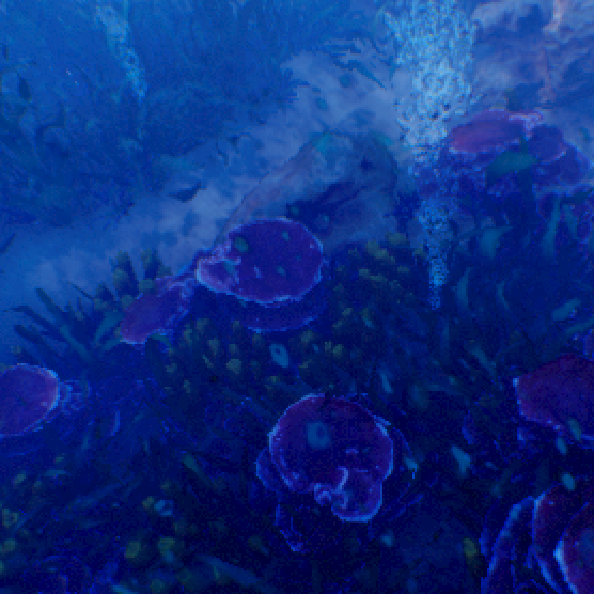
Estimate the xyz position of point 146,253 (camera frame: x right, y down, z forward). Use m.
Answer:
(-1.62, -0.43, 7.67)

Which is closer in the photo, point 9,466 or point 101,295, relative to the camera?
point 9,466

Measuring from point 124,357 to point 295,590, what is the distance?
3.38 m

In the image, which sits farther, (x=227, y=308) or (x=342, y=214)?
(x=342, y=214)

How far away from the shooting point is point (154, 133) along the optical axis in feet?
27.8

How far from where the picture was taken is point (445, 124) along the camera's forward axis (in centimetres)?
911

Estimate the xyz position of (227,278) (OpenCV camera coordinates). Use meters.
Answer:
(-0.65, -0.13, 6.67)

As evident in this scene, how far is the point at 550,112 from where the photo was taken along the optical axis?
8.46 m

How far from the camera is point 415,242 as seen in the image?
7619 mm

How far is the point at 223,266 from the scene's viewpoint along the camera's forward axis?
674 centimetres

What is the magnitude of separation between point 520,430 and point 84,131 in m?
6.55

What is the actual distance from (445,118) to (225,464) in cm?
586

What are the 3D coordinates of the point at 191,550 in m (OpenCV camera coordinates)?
(-0.75, 1.84, 4.78)

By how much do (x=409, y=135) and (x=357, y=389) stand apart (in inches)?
181

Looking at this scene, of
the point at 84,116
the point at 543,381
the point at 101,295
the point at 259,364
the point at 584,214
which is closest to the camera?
the point at 543,381

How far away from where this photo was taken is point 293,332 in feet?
22.6

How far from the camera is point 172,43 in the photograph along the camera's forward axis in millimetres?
9033

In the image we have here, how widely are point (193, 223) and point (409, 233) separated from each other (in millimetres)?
2603

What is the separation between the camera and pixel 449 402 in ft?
18.9

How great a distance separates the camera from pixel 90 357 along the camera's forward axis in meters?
6.47

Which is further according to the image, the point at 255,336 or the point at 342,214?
the point at 342,214

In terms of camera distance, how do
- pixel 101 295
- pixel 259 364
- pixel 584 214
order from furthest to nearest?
1. pixel 101 295
2. pixel 584 214
3. pixel 259 364

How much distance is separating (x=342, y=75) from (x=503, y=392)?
21.8ft
